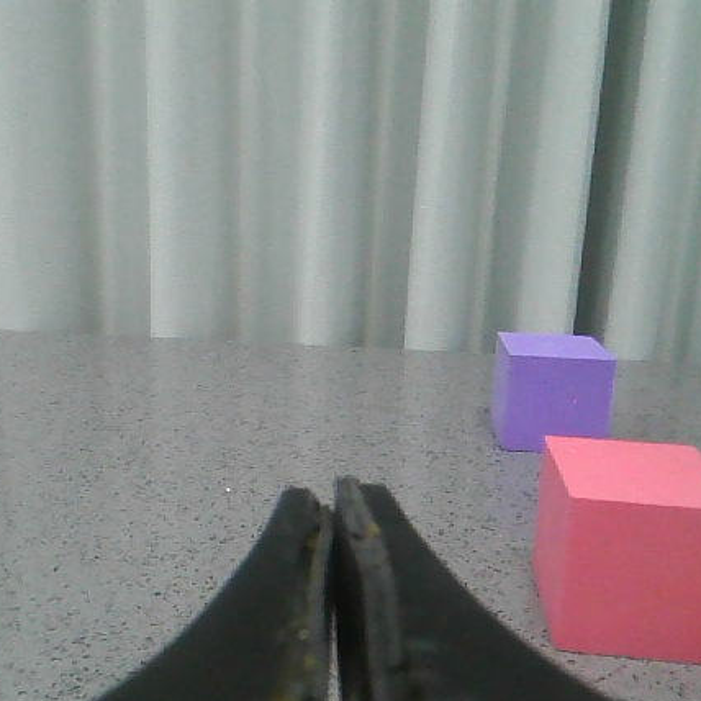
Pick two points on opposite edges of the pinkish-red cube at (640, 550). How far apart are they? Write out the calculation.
Actual size ≈ 8.1 cm
Edge pixels: (631, 655), (650, 445)
Apparent size = √((650 − 631)² + (655 − 445)²) = 211 px
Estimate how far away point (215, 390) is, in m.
0.579
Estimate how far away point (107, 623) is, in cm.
30.1
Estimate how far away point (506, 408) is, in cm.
47.9
